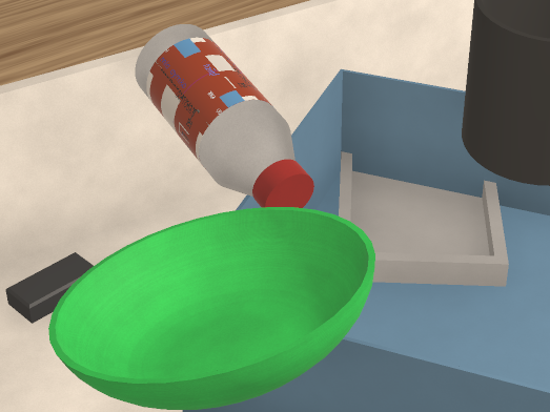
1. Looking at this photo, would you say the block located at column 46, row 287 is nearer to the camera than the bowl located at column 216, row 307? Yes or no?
No
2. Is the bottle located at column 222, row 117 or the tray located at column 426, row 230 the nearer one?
bottle
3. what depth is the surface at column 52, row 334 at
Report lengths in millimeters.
489
